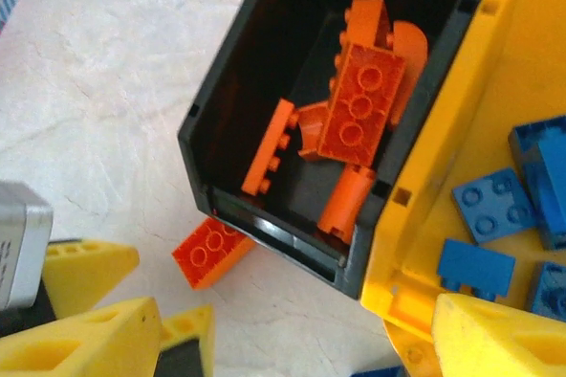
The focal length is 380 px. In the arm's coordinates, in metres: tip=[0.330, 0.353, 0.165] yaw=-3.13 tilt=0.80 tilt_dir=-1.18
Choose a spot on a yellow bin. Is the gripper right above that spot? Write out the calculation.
Yellow bin: at (523, 57)
Going straight down, the gripper lands at: (367, 296)
Gap right in the picture ≈ 0.093 m
Gap up in the picture ≈ 0.129 m
Picture right, in the arm's axes = (cos(yaw), sin(yaw)) = (cos(-3.13), sin(-3.13)) = (-1.000, -0.012)
Picture up, in the arm's axes = (-sin(yaw), cos(yaw)) = (0.012, -1.000)
Move = gap right × picture right + gap up × picture up = 0.093 × (-1.000, -0.012) + 0.129 × (0.012, -1.000) = (-0.091, -0.130) m
New position = tip + move = (0.330, 0.353) + (-0.091, -0.130) = (0.239, 0.223) m
Distance to move = √((-0.091)² + (-0.130)²) = 0.159 m
Lined up (within 0.02 m)? 0.159 ≥ 0.02, so no
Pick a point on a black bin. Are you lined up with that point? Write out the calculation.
Black bin: at (193, 134)
Going straight down, the gripper lands at: (367, 296)
Gap right in the picture ≈ -0.084 m
Gap up in the picture ≈ 0.086 m
Picture right, in the arm's axes = (cos(yaw), sin(yaw)) = (cos(-3.13), sin(-3.13)) = (-1.000, -0.012)
Picture up, in the arm's axes = (-sin(yaw), cos(yaw)) = (0.012, -1.000)
Move = gap right × picture right + gap up × picture up = -0.084 × (-1.000, -0.012) + 0.086 × (0.012, -1.000) = (0.085, -0.085) m
New position = tip + move = (0.330, 0.353) + (0.085, -0.085) = (0.415, 0.268) m
Distance to move = √(0.085² + (-0.085)²) = 0.120 m
Lined up (within 0.02 m)? 0.120 ≥ 0.02, so no
